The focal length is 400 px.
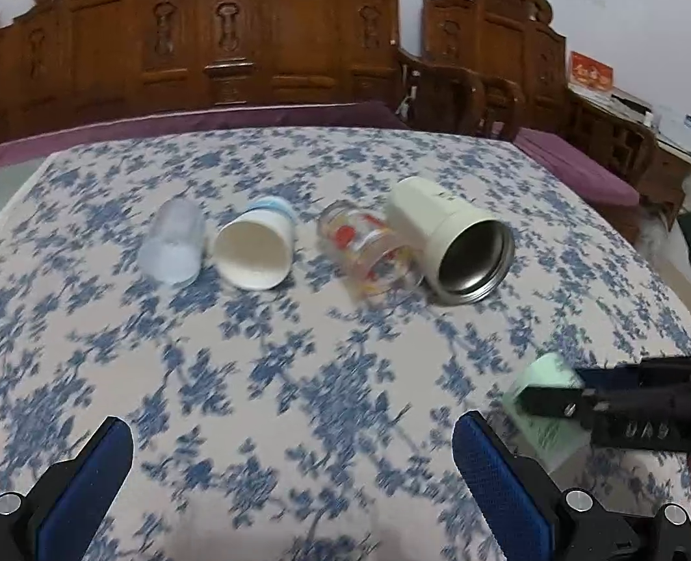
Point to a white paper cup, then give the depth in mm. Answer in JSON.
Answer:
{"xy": [254, 251], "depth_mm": 343}

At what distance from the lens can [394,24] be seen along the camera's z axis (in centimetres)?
123.5

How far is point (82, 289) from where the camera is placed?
1.085 feet

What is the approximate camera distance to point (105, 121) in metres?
1.113

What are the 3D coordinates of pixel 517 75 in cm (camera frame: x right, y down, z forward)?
(74.3, -85.7, 140.7)

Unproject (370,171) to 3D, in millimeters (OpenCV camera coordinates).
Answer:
(40, -168, 599)

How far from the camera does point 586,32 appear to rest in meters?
1.342

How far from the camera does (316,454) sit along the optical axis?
0.242 metres

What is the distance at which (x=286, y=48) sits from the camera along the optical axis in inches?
47.16

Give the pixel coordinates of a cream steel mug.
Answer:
(454, 239)

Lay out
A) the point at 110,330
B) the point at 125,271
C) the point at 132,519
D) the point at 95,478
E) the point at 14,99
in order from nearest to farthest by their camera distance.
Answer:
the point at 95,478 → the point at 132,519 → the point at 110,330 → the point at 125,271 → the point at 14,99

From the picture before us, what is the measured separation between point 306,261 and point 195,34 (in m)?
1.168

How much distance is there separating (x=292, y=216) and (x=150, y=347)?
184 mm

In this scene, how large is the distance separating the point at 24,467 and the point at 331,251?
0.323 meters

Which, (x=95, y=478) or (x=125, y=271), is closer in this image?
(x=95, y=478)

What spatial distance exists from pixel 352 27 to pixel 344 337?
1296 millimetres

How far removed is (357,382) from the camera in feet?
0.965

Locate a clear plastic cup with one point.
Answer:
(174, 249)

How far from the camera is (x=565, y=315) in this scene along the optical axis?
0.388m

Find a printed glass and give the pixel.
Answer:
(370, 254)

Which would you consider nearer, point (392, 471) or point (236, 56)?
point (392, 471)

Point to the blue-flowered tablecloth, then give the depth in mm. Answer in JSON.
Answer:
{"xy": [231, 382], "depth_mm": 277}
